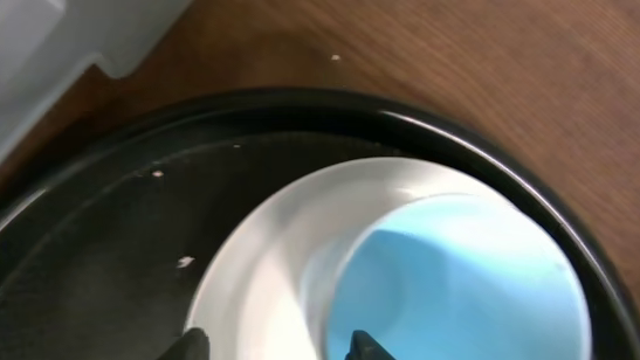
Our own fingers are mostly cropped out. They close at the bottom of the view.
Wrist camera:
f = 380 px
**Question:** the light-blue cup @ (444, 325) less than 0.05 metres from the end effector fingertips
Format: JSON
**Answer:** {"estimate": false}

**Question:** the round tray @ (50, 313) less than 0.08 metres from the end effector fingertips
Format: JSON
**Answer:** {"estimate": false}

